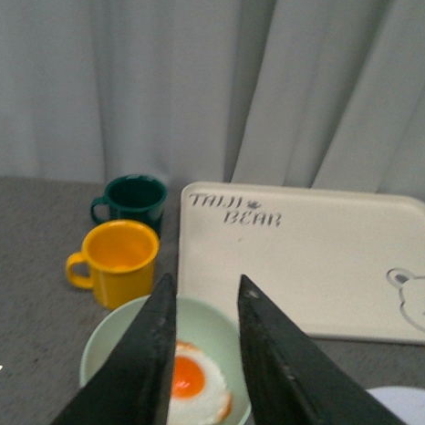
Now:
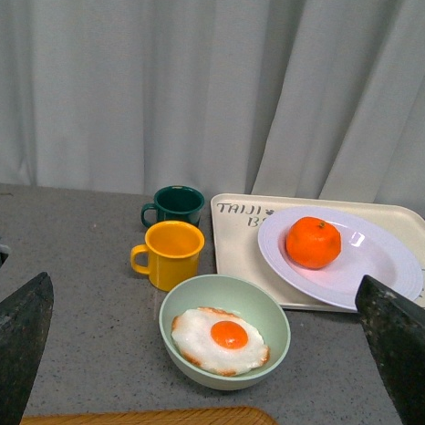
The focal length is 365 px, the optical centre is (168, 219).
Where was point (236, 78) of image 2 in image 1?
[207, 40]
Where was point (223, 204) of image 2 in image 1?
[198, 195]
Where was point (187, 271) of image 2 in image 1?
[137, 285]
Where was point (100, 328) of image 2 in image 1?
[20, 362]
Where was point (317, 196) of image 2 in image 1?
[310, 185]
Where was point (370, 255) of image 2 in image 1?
[369, 259]
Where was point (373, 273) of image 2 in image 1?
[373, 282]
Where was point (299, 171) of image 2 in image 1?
[287, 156]
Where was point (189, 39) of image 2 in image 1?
out of view
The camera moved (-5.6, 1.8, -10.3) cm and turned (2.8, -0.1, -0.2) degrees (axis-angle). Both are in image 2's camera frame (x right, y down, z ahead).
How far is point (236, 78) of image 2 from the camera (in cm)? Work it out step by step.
Same point in image 1: (207, 40)
Lens distortion: small
Without the rotation = (207, 40) rotated by (-2.8, 0.1, 0.2) degrees = (207, 62)
Parallax in x = 207 − 236 = -29 px
Pixels from centre = 207 − 168 = 39 px
Depth = (focal length × move right − pixels from centre × move ahead) / parallax = (365 × (-5.6) − 39 × (-10.3)) / (-29) = (-2044 − (-401.7)) / (-29) = -1642.3 / (-29) = 56.6 cm
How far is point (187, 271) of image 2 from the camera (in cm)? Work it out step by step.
Same point in image 1: (137, 285)
Lens distortion: small
Without the rotation = (137, 285) rotated by (-2.8, 0.1, 0.2) degrees = (137, 303)
Parallax in x = 137 − 187 = -50 px
Pixels from centre = 137 − 168 = -31 px
Depth = (focal length × move right − pixels from centre × move ahead) / parallax = (365 × (-5.6) − (-31) × (-10.3)) / (-50) = (-2044 − 319.3) / (-50) = -2363.3 / (-50) = 47.3 cm
